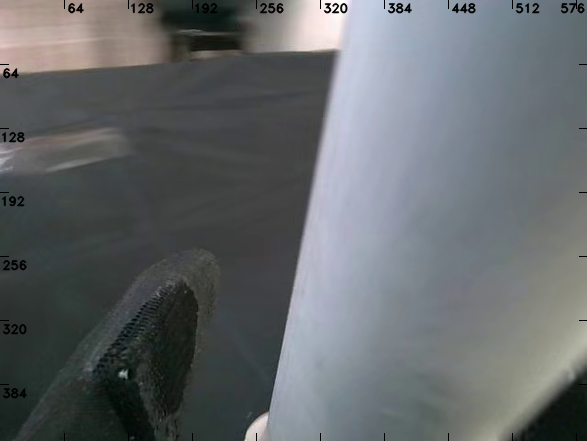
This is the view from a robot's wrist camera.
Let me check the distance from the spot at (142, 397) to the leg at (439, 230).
55 mm
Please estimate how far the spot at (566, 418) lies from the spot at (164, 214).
293 mm
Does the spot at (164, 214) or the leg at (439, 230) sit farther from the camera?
the spot at (164, 214)
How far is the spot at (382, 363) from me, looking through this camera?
64 mm
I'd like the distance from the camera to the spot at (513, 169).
45 mm
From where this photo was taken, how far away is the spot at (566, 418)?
60 mm
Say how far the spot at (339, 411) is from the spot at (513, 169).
53 mm
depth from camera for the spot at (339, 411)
70 mm
